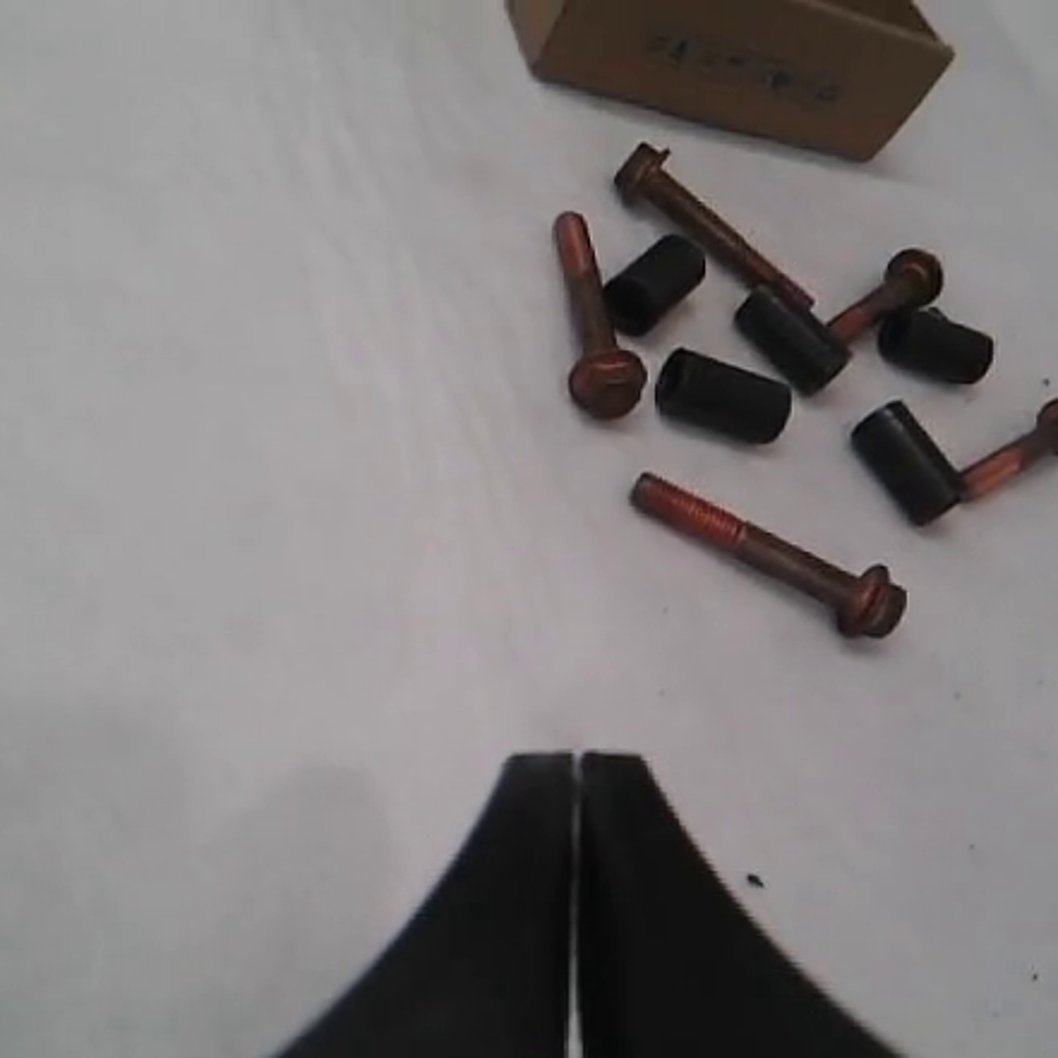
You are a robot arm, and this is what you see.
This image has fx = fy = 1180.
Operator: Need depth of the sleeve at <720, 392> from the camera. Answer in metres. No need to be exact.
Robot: The z-distance from the camera to the sleeve at <720, 392> is 0.32 m.
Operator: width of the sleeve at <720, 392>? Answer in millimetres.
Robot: The physical width of the sleeve at <720, 392> comes out to 19 mm.
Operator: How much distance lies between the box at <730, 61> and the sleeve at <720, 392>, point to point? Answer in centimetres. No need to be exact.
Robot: The direct distance between the box at <730, 61> and the sleeve at <720, 392> works out to 14 cm.
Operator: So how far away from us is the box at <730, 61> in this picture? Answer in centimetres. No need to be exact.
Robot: Along the camera's viewing axis, the box at <730, 61> is 39 cm out.
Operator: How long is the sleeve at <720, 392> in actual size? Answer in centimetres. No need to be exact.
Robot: At its longest, the sleeve at <720, 392> measures roughly 4 cm.
